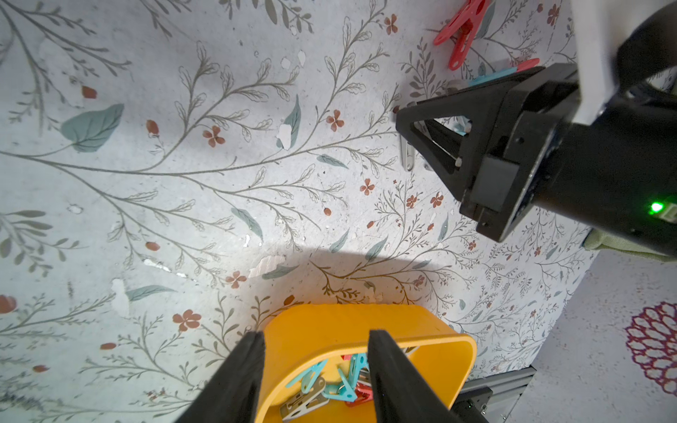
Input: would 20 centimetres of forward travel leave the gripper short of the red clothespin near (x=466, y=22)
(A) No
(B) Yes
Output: A
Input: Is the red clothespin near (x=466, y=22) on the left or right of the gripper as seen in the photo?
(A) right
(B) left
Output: A
